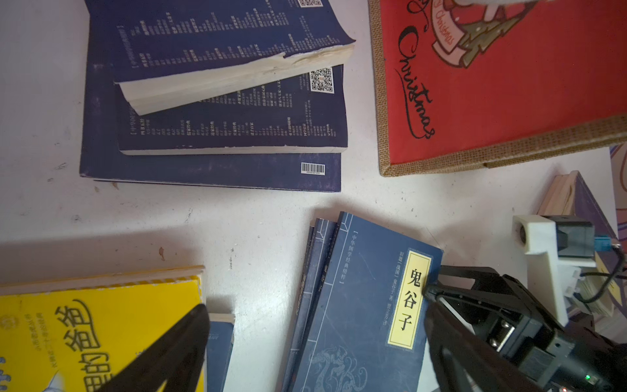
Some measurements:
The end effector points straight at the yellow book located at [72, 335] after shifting 15 centimetres to the left and 5 centimetres down.
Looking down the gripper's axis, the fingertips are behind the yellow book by 2 centimetres.
